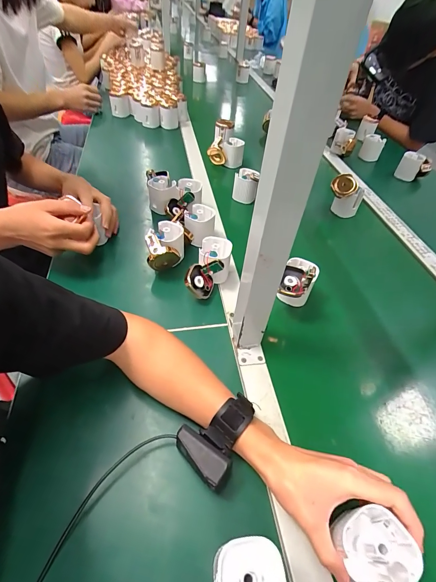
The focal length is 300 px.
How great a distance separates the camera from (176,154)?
102.4 centimetres

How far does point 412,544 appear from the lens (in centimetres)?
25.0

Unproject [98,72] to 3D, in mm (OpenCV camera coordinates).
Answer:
(-728, -1325, 1822)

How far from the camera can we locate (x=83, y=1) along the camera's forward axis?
5.366 feet

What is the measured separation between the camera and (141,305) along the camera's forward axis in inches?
20.41

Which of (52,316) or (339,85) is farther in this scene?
(52,316)

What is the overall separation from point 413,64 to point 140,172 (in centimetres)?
105.2

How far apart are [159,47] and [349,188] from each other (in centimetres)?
126.1

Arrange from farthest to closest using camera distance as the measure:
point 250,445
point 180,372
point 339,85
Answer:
point 180,372, point 250,445, point 339,85

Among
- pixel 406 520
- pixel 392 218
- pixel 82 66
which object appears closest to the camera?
pixel 406 520

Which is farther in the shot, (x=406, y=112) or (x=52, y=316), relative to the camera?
(x=406, y=112)

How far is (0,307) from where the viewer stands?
24.1cm

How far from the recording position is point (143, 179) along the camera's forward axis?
1.175 m

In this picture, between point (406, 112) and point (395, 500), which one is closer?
point (395, 500)

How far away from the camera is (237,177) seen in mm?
725

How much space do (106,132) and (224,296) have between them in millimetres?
985

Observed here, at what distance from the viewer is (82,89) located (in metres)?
1.069

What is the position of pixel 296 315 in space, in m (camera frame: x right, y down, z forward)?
(0.141, 0.044, 0.536)

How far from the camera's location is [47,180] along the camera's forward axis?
68.2cm

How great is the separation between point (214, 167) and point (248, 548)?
91.0 cm

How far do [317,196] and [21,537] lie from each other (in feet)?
2.953

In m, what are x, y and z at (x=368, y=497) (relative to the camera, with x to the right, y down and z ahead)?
(0.135, 0.184, 0.268)

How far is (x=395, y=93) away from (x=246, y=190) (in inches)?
40.05
